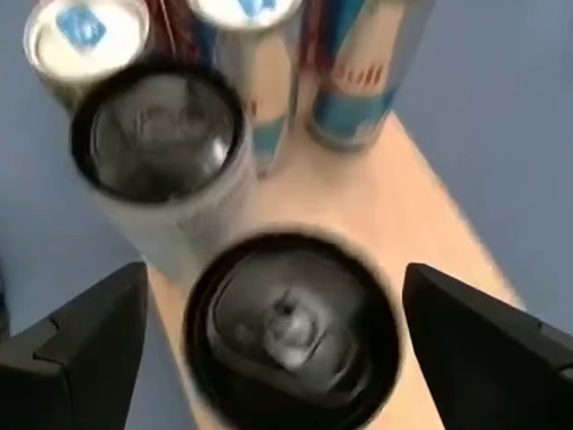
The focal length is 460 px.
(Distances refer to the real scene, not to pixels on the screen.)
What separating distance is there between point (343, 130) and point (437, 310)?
0.657 feet

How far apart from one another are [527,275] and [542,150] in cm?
10.7

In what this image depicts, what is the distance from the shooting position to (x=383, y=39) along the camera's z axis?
214mm

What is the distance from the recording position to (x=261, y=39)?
184 mm

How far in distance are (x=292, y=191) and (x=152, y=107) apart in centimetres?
16.9

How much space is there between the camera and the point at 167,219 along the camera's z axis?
0.13 m

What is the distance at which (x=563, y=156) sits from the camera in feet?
1.23

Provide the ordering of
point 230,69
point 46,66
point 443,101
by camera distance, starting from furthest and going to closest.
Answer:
point 443,101, point 230,69, point 46,66

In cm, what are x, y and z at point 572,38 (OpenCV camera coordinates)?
(25.1, -15.7, 42.1)

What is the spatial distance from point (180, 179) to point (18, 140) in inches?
11.08

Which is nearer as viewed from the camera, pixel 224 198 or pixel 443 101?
pixel 224 198

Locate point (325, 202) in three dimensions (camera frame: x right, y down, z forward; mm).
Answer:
(24, -8, 297)

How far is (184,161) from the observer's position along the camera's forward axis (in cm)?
13.2

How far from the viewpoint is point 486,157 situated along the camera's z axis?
1.215 ft

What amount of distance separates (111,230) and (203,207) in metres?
0.21

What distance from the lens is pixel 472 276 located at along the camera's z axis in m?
0.28

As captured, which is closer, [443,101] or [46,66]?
[46,66]

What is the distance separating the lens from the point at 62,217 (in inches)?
12.45

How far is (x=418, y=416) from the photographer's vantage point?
0.825ft

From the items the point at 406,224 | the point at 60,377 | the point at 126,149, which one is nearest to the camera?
the point at 60,377

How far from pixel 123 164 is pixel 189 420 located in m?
0.19

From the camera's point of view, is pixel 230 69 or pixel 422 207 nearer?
pixel 230 69

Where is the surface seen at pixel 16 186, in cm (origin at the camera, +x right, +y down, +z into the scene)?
(-20.6, -2.1, 32.4)
